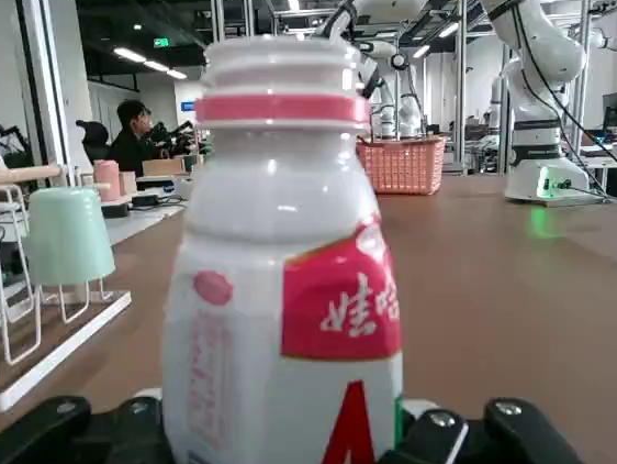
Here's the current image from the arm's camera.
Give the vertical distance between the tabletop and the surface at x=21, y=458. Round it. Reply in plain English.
Its height is 14 cm.
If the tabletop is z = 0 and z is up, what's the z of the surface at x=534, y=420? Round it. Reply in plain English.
Its height is 13 cm.
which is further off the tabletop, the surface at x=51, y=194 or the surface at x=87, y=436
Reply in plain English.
It's the surface at x=51, y=194.
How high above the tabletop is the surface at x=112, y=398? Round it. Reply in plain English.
Its height is 0 cm.
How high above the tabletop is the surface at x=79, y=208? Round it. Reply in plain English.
It's 15 cm up.
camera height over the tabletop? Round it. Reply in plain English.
It's 20 cm up.
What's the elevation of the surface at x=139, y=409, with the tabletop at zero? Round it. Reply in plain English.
Its height is 14 cm.
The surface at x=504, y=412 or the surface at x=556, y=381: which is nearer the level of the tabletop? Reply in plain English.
It's the surface at x=556, y=381.
